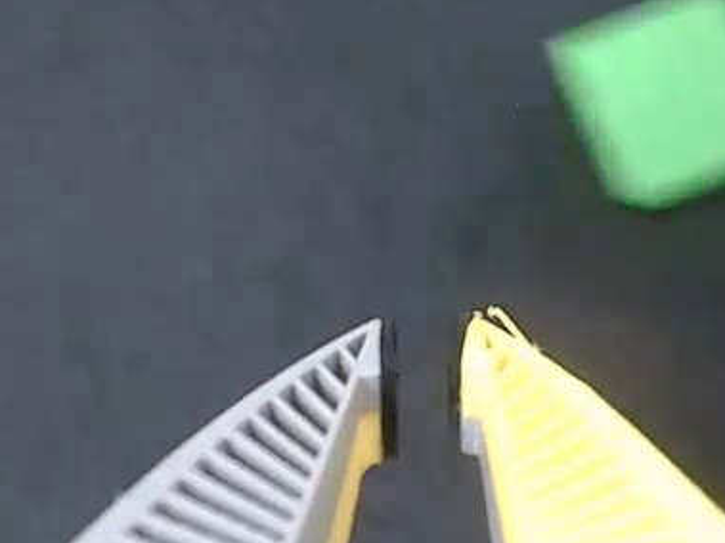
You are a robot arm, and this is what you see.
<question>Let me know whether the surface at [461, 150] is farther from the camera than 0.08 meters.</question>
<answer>Yes</answer>
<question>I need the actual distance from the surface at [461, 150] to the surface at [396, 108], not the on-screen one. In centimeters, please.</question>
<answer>About 1.6 centimeters.</answer>
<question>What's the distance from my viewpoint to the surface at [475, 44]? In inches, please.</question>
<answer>Maybe 6.8 inches.</answer>
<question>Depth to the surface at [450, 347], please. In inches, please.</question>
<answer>6.7 inches.</answer>
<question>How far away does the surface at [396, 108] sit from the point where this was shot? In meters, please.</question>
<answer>Somewhere near 0.174 meters.</answer>
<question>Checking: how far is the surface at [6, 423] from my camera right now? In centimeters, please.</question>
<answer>Roughly 18.7 centimeters.</answer>
